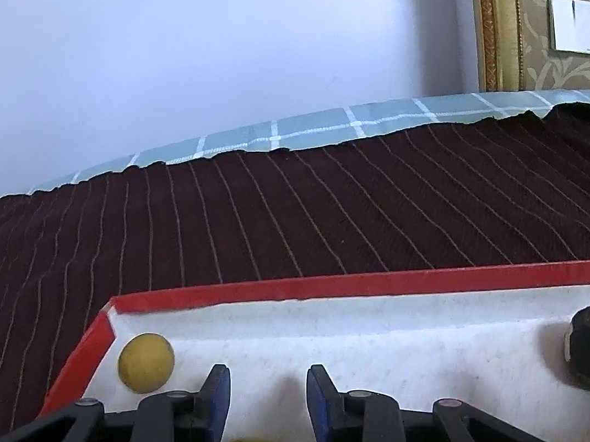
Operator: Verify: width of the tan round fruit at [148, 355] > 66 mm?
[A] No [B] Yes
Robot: A
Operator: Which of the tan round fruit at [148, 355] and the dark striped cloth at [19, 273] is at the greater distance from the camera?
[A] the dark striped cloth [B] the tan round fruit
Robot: A
